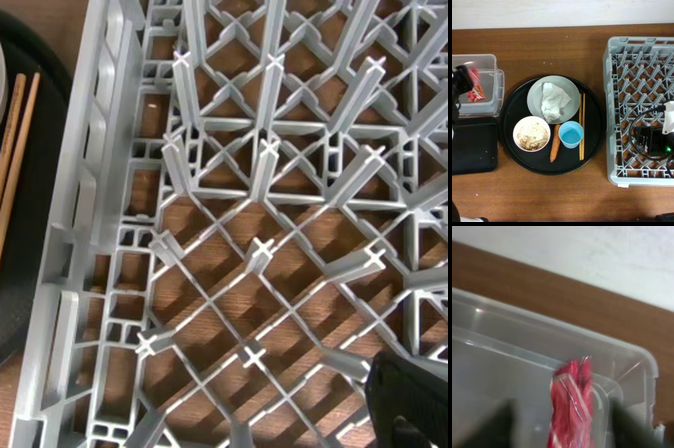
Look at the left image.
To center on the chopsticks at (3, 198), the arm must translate left.
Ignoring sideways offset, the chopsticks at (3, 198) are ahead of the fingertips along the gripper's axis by 0.238 m.
